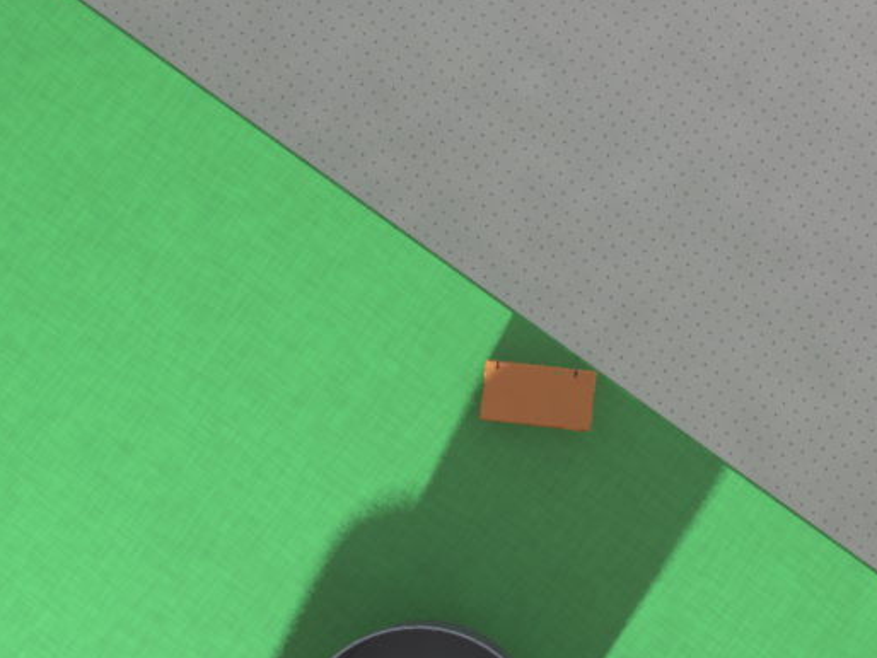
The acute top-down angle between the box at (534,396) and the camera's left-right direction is 7°.
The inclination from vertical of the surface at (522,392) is 90°.
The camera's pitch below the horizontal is 85°.
